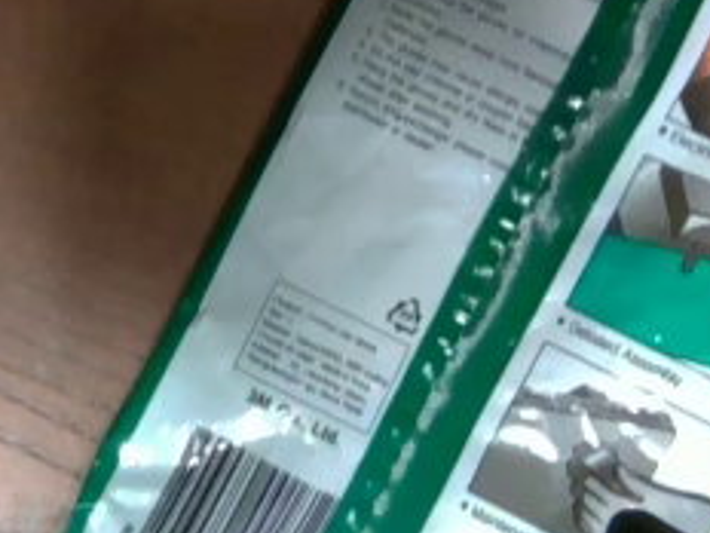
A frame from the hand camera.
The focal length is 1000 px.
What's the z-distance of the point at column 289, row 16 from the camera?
Roughly 23.6 cm from the viewpoint.
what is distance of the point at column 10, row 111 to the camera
Depth: 22.3 cm.
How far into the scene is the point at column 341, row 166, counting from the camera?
The point at column 341, row 166 sits about 22.9 cm away.
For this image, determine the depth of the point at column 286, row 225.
22.8 cm from the camera.
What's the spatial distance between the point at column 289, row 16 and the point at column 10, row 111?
I'd say 7.0 cm.
